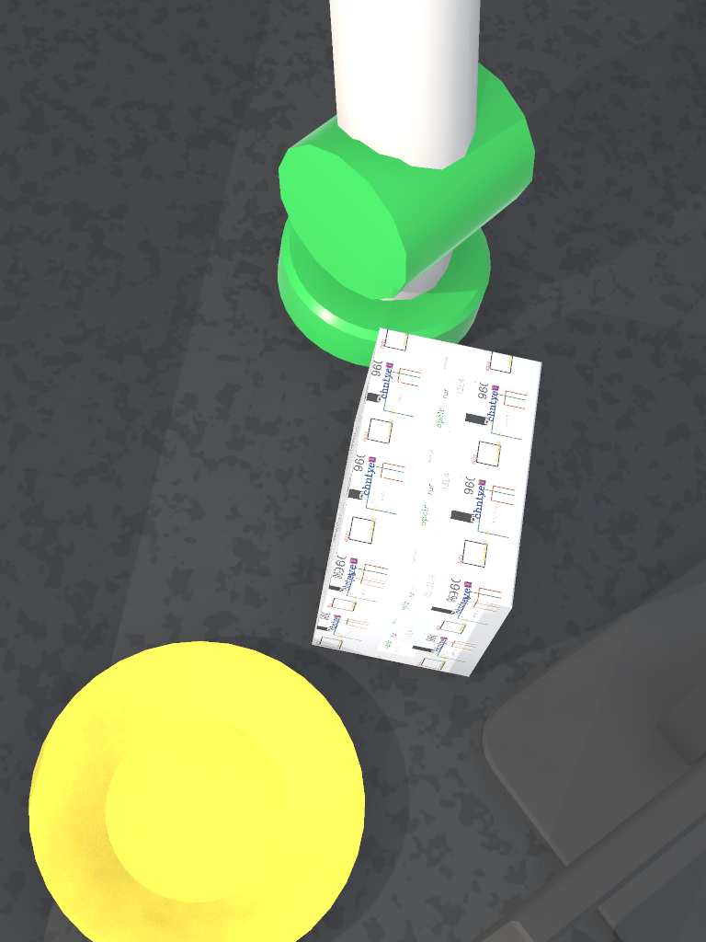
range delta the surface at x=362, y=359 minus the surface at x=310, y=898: 6 inches
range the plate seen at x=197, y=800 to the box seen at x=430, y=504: 7 inches
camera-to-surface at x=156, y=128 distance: 33 inches
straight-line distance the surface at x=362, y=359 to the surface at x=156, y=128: 8 inches
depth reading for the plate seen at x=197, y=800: 26 inches
